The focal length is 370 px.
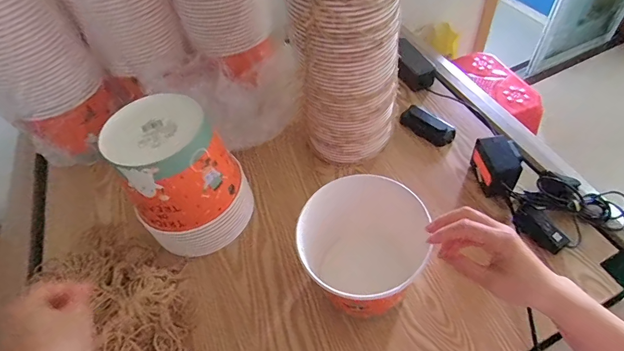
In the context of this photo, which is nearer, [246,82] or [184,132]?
[184,132]

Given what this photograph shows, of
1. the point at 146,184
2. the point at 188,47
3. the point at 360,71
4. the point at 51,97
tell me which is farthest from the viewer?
the point at 188,47

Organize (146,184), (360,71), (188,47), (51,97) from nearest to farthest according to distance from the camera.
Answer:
(146,184)
(360,71)
(51,97)
(188,47)

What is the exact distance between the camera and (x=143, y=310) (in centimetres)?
49.6

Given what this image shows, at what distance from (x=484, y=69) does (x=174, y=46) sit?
0.856m

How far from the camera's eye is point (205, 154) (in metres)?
0.486

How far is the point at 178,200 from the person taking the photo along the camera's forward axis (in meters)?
0.494

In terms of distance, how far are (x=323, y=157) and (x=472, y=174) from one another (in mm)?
268

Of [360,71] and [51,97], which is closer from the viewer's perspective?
[360,71]

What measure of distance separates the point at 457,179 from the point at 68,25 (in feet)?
2.222

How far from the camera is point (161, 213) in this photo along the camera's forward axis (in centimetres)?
51.2

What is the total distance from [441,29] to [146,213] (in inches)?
42.87

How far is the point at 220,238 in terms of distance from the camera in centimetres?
60.7

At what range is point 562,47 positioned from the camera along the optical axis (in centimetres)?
195.0

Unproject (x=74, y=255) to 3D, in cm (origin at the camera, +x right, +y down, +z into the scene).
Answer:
(-36.3, 12.2, 60.4)

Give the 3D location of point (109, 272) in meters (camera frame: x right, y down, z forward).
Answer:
(-0.290, 0.139, 0.564)

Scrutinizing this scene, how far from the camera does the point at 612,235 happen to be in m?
0.535

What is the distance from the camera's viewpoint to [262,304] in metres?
0.539

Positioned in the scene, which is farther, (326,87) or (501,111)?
(501,111)

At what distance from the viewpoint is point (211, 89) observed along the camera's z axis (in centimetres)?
69.4

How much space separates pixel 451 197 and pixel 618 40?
210.8 centimetres

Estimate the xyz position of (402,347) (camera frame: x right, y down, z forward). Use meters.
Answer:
(0.120, 0.223, 0.481)

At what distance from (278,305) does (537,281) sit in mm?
334
